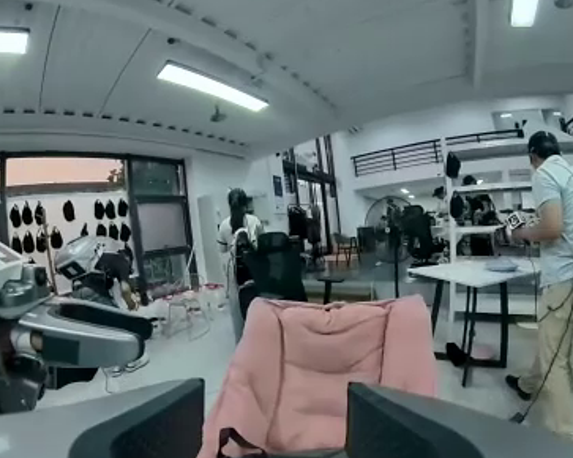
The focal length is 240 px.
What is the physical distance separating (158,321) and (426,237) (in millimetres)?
4012

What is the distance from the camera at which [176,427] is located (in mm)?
59

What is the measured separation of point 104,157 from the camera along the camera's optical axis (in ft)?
9.31

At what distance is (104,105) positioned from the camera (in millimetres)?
2273

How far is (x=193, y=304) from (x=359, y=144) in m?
5.04

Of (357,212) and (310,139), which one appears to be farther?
(357,212)

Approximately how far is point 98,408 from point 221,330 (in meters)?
3.10

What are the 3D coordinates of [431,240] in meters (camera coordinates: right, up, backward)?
(2.209, -0.125, -3.349)

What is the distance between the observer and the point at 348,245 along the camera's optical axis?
18.055ft

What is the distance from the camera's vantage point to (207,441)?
443 millimetres

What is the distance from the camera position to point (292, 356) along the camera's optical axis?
2.531 ft

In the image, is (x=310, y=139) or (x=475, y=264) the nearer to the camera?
(x=475, y=264)

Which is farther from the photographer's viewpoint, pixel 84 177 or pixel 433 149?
pixel 433 149

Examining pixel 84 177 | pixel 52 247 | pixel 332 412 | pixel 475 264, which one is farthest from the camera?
pixel 84 177

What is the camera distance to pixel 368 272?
446.3cm

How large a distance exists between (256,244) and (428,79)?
303.0 centimetres

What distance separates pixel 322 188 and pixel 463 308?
4174 mm

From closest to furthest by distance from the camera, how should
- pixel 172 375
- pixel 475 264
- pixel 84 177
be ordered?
1. pixel 475 264
2. pixel 172 375
3. pixel 84 177

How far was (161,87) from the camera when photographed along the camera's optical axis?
2.33m

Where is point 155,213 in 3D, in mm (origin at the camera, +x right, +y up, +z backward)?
(-2015, 279, -3408)

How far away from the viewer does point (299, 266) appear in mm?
2017

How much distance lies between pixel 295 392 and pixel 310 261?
4.57m

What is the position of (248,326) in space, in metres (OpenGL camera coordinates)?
(-0.140, -0.359, -0.825)
